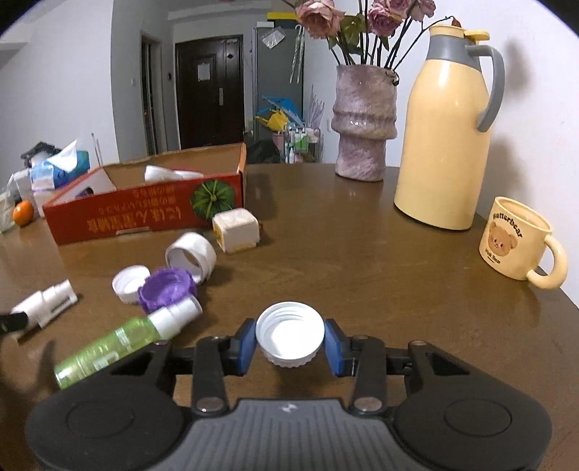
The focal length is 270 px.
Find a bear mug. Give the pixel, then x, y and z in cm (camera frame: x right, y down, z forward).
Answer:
[514, 239], at (26.3, -2.6, 23.5)

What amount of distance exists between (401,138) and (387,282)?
0.761m

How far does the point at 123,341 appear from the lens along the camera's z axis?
0.496 ft

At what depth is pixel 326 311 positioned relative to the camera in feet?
0.735

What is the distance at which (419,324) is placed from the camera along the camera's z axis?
20.8 cm

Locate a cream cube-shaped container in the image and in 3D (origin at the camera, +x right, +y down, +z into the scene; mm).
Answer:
(236,231), at (-58, -32, 284)

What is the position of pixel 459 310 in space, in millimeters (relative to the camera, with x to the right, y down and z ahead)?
(161, 47, 218)

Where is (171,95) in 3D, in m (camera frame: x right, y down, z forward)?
(-2.024, -2.806, 3.609)

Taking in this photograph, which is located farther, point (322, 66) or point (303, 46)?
point (303, 46)

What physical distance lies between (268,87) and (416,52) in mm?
2353

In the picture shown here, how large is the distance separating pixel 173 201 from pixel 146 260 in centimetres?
8.5

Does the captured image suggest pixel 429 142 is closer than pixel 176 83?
Yes

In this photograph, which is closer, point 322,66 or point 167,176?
point 167,176

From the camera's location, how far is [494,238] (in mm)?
264

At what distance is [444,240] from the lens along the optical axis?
0.329 metres

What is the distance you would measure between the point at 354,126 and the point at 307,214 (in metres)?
0.223

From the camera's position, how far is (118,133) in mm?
2154

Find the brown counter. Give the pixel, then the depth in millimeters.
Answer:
[380, 261], 286 millimeters

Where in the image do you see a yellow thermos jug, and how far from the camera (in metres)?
(445,134), 0.287 metres

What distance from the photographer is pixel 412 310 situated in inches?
8.73

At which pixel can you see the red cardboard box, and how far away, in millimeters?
(145,213), 318 millimeters

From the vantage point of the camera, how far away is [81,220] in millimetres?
300

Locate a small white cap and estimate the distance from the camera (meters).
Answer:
(127, 282), 0.224 meters
